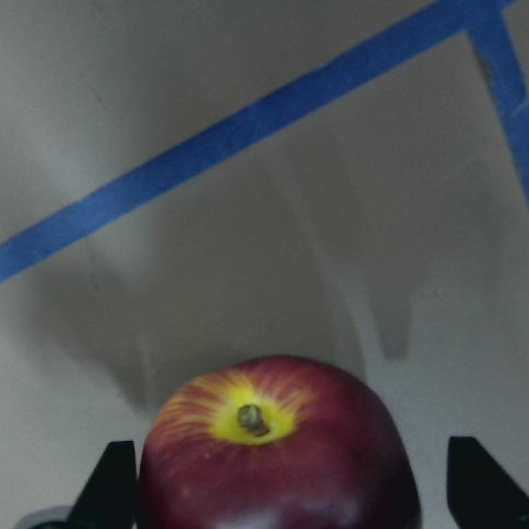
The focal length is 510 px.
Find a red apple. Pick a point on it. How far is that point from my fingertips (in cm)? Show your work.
Where the fingertips would meet: at (288, 449), depth ≈ 16.0 cm
Red apple: at (271, 441), depth ≈ 12.7 cm
Forward = object depth - fingertip depth = 12.7 - 16.0 = -3.3 cm
Right of the fingertips ≈ -0.7 cm
Down from the fingertips ≈ -1.4 cm
Total distance = √(forward² + right² + down²) = √((-3.3)² + (-0.7)² + (-1.4)²) = 3.7 cm
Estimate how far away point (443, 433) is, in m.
0.185
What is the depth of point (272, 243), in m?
0.157
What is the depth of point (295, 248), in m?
0.158
